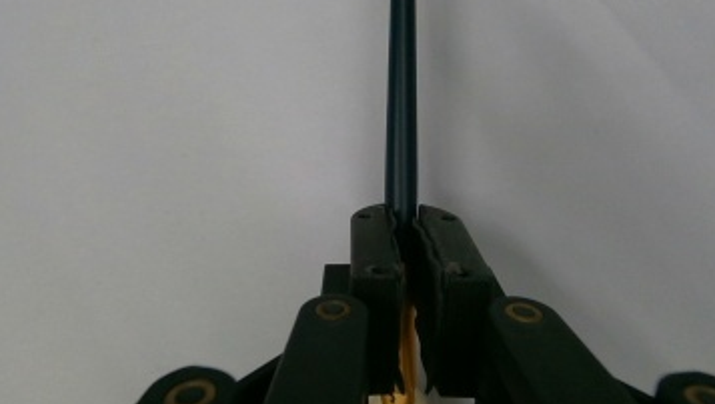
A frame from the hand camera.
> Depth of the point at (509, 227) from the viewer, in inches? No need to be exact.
5 in
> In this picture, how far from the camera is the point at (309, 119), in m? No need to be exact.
0.13 m
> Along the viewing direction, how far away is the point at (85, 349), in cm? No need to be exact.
13 cm
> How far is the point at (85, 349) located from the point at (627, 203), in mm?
162 mm
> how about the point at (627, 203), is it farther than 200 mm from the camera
no
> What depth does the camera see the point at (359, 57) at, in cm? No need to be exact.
13 cm
